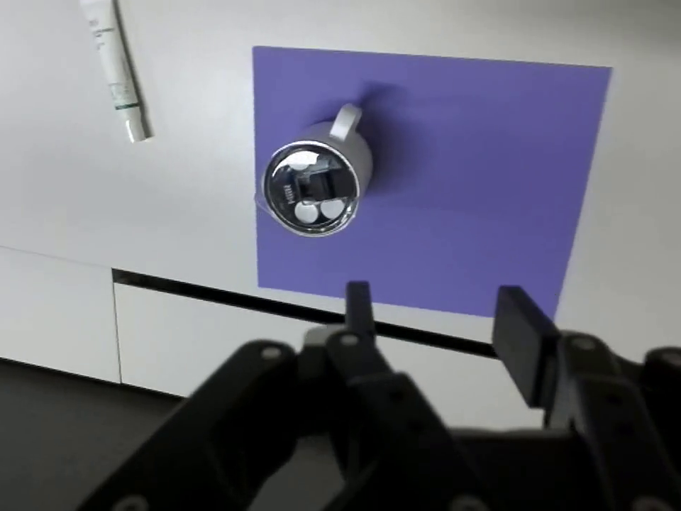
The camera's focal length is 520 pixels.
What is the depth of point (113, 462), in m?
0.614
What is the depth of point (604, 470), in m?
0.076
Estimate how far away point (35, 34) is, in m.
0.525
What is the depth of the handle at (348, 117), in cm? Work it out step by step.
Physical span ≈ 3.1 cm
Edge pixels: (339, 138), (354, 105)
Span in pixels = sqrt((354 - 339)^2 + (138 - 105)^2) = 36 px
Distance = focal length * physical span / span in pixels = 520 * 3.1 / 36 = 44.8 cm
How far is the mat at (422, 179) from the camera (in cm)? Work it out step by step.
Physical span ≈ 25.6 cm
Edge pixels: (414, 307), (431, 57)
Span in pixels = sqrt((431 - 414)^2 + (307 - 57)^2) = 251 px
Distance = focal length * physical span / span in pixels = 520 * 25.6 / 251 = 53.0 cm
